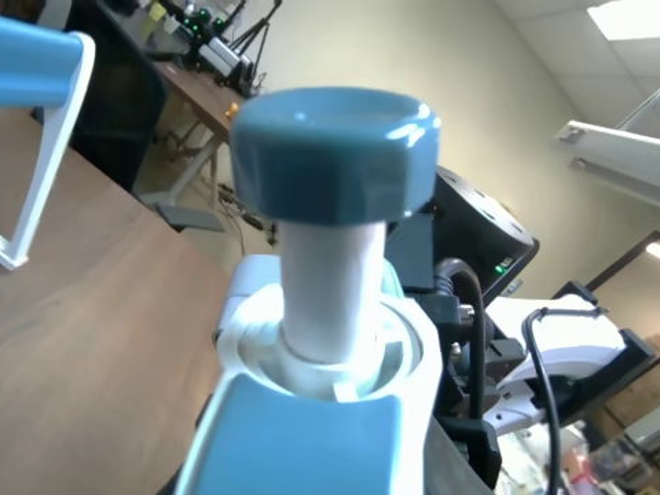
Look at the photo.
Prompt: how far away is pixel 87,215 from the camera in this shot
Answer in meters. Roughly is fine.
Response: 0.72m.

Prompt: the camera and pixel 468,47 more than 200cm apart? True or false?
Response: True.

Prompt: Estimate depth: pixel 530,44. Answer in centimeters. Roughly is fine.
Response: Somewhere near 389cm.

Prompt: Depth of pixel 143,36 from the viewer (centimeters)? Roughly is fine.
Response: Roughly 183cm.

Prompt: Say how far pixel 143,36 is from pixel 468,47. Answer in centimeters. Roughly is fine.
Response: ~288cm

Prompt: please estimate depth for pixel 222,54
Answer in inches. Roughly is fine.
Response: About 84in from the camera.

